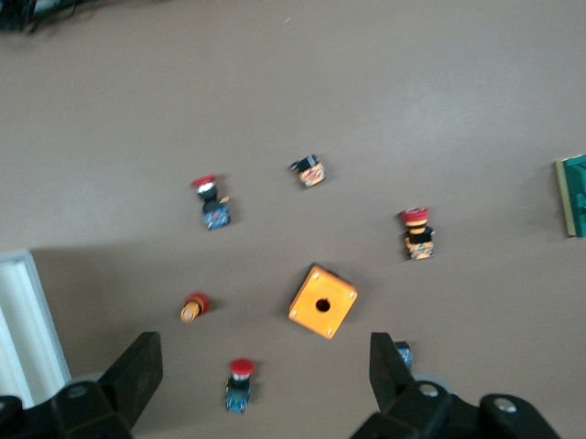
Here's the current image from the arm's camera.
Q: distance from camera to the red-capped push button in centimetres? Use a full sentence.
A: The distance between the lens and the red-capped push button is 57.0 cm.
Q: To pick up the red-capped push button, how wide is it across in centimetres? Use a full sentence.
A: To grasp the red-capped push button, the gripper must open about 3.7 cm.
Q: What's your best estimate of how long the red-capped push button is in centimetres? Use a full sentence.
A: In the real world, the longest dimension of the red-capped push button is about 8.4 cm.
